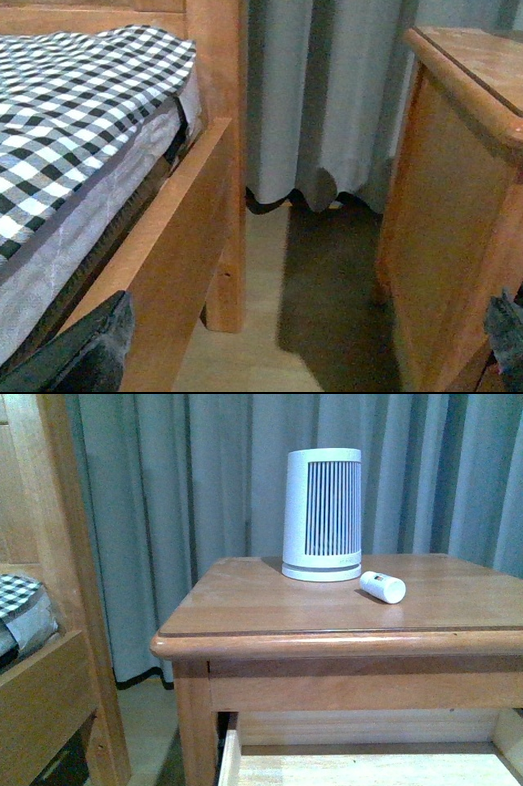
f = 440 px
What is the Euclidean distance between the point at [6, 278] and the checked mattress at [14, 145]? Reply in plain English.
The direct distance between the point at [6, 278] and the checked mattress at [14, 145] works out to 0.077 meters.
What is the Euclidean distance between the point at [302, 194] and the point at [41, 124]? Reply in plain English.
The direct distance between the point at [302, 194] and the point at [41, 124] works out to 0.956 meters.
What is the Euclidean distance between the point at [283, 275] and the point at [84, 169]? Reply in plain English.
The direct distance between the point at [283, 275] and the point at [84, 169] works out to 0.680 meters.
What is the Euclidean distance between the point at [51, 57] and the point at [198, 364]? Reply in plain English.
The direct distance between the point at [51, 57] and the point at [198, 364] works out to 0.488 meters.
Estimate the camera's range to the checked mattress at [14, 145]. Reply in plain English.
The checked mattress at [14, 145] lies at roughly 0.242 meters from the camera.
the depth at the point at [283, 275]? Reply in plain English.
The camera is separated from the point at [283, 275] by 0.897 meters.
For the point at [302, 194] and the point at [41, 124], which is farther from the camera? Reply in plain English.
Between the point at [41, 124] and the point at [302, 194], the one that lies farther from the camera is the point at [302, 194].
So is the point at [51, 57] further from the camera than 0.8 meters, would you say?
Nope
